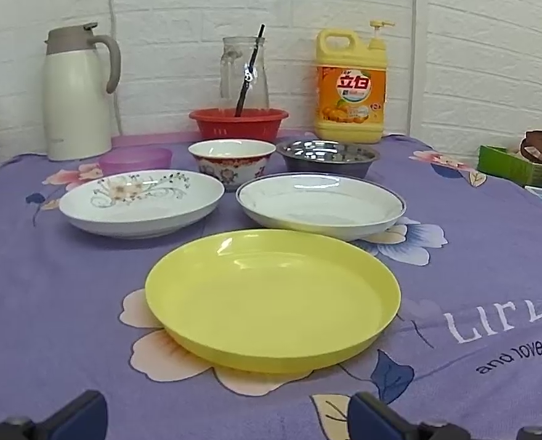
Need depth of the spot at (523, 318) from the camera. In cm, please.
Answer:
30.4
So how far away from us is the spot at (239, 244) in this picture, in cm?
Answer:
39.2
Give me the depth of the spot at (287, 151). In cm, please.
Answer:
62.1
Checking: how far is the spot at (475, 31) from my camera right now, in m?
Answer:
0.994
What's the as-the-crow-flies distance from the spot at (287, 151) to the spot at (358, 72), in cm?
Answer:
35.1
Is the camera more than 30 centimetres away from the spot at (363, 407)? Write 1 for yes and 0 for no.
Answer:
0
